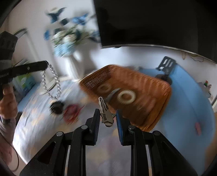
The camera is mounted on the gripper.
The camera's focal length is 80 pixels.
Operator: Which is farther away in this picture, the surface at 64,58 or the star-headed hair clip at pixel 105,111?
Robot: The surface at 64,58.
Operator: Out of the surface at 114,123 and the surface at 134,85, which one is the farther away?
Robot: The surface at 134,85.
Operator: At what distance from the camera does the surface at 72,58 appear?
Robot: 0.363 metres.
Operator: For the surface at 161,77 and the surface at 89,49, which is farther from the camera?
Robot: The surface at 89,49.
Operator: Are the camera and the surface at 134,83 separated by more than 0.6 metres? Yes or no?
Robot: No.
